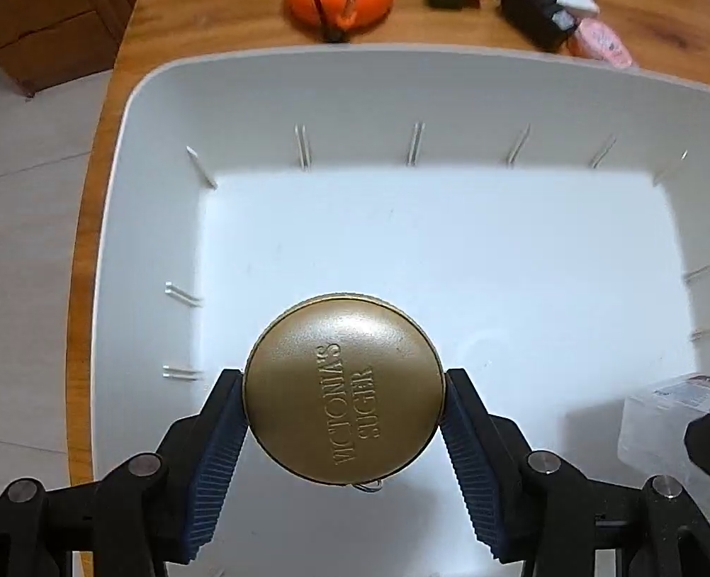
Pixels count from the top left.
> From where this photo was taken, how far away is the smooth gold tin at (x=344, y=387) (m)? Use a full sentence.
From the lens, the smooth gold tin at (x=344, y=387) is about 0.101 meters away.
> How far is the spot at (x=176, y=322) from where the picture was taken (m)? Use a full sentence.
Measured from the camera, the spot at (x=176, y=322) is 0.191 meters away.
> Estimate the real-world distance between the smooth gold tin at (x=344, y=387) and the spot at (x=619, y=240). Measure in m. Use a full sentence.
The estimated distance from the spot at (x=619, y=240) to the smooth gold tin at (x=344, y=387) is 0.208 meters.
